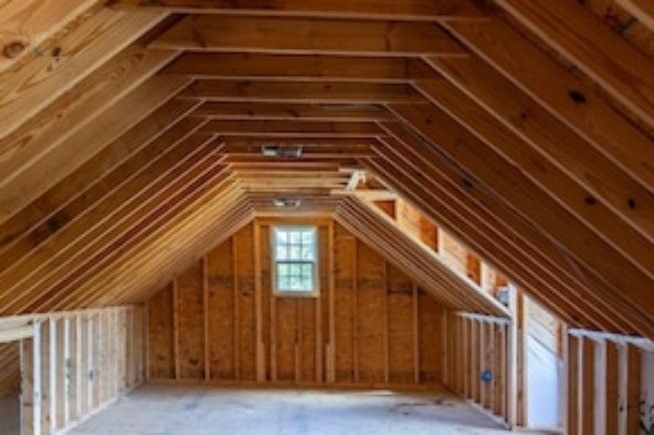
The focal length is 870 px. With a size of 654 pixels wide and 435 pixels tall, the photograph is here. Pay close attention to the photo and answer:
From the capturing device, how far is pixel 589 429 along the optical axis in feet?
23.1

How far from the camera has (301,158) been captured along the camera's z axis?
7.24 m

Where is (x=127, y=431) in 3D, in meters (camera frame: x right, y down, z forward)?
(-2.02, 2.17, 8.51)

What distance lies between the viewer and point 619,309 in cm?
572

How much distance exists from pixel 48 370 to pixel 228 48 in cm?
499

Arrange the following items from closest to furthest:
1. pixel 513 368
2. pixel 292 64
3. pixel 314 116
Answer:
1. pixel 292 64
2. pixel 314 116
3. pixel 513 368

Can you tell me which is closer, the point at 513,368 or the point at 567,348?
the point at 567,348

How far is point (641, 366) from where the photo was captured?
20.2ft

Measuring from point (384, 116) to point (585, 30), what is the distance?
2449 mm

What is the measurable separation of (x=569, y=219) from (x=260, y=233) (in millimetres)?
9261

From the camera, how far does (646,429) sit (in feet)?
20.0

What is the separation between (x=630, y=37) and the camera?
3.11m

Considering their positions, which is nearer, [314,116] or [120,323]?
[314,116]

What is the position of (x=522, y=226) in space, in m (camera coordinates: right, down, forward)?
(1.19, 0.07, 5.69)

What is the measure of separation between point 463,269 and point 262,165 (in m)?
3.36

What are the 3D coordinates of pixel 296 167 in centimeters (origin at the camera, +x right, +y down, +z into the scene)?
(-29, -44, 781)

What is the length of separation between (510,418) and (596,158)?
19.6ft

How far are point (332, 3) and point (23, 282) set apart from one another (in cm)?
354

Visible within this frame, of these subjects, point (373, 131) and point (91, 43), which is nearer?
point (91, 43)

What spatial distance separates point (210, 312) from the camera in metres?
13.8

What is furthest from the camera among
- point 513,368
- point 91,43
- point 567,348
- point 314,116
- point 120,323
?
point 120,323

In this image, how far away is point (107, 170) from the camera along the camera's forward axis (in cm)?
495

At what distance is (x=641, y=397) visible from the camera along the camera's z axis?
20.3ft
